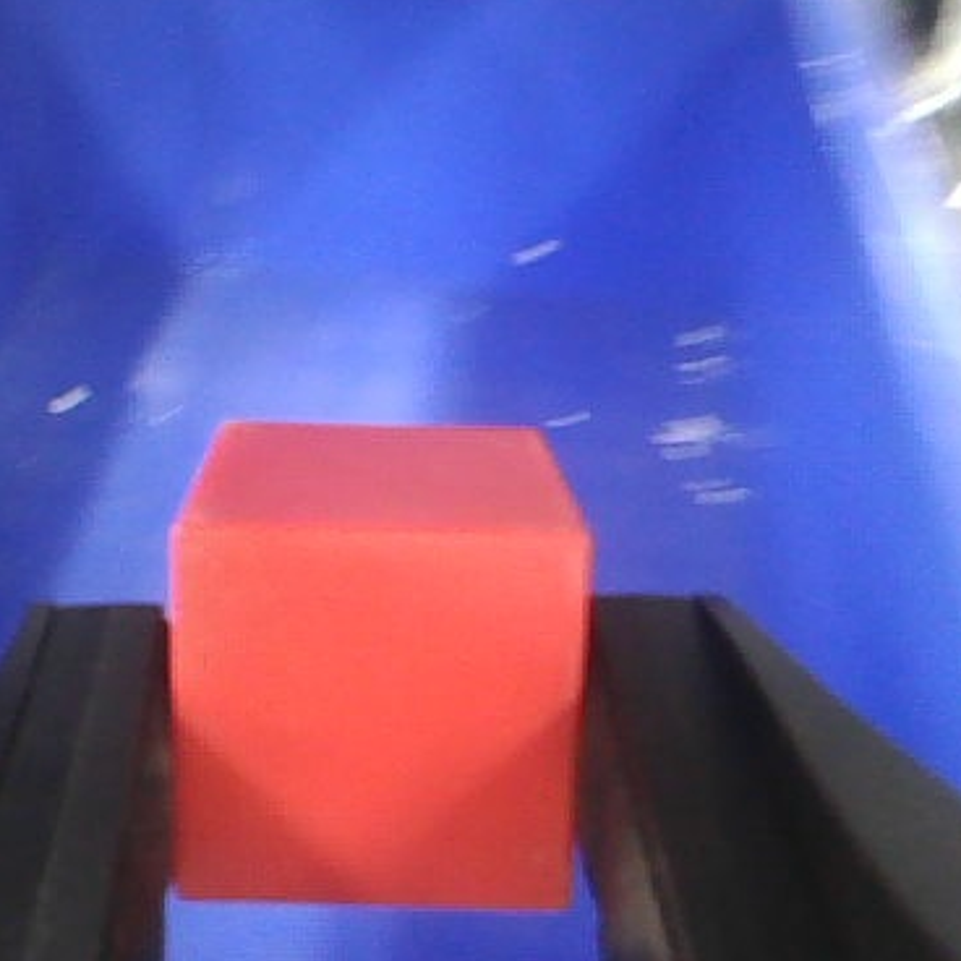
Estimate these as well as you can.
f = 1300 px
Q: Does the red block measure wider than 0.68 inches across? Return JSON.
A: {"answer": true}
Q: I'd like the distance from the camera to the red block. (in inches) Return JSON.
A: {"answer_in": 4.2}
